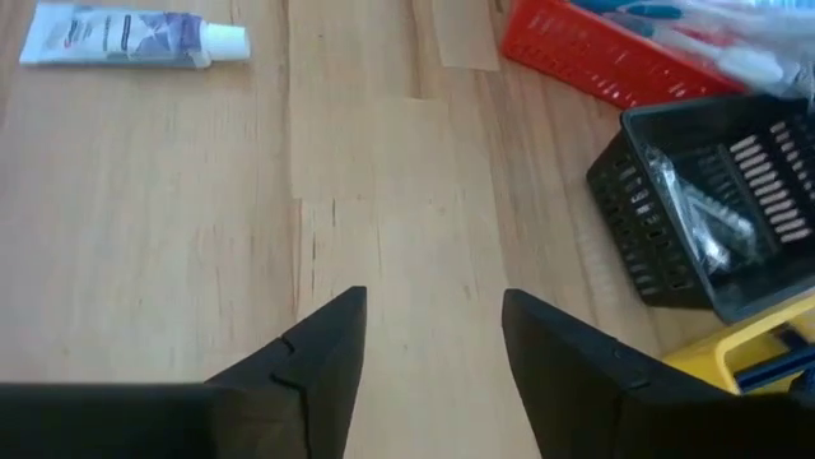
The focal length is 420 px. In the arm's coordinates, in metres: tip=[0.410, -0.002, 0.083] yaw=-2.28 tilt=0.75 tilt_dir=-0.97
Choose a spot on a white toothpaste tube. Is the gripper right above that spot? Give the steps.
White toothpaste tube: at (80, 36)
Where the gripper would land: (379, 340)
Gap right in the image ≈ -0.149 m
Gap up in the image ≈ 0.133 m
Image right, in the arm's axes = (cos(yaw), sin(yaw)) = (cos(-2.28), sin(-2.28)) = (-0.651, -0.759)
Image up, in the arm's axes = (-sin(yaw), cos(yaw)) = (0.759, -0.651)
Move = gap right * image right + gap up * image up = -0.149 * (-0.651, -0.759) + 0.133 * (0.759, -0.651) = (0.198, 0.027) m
Goal = tip + move = (0.410, -0.002) + (0.198, 0.027) = (0.608, 0.025) m
Length of the move = sqrt(0.198^2 + 0.027^2) = 0.200 m
Lined up (within 0.02 m)? 0.200 >= 0.02, so no
